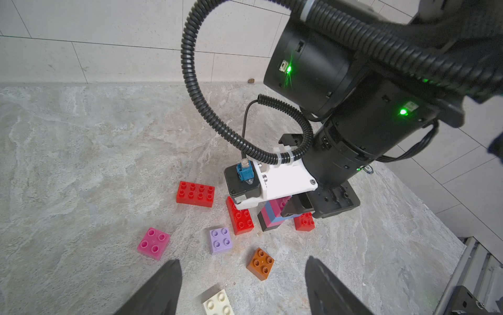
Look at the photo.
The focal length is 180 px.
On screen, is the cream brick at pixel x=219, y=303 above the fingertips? no
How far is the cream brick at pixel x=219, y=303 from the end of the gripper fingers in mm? 180 millimetres
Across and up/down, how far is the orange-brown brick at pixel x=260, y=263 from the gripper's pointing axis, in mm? right by 25 millimetres, down by 160 millimetres
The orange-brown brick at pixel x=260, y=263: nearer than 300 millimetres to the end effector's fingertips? yes
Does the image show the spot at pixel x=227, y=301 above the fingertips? no
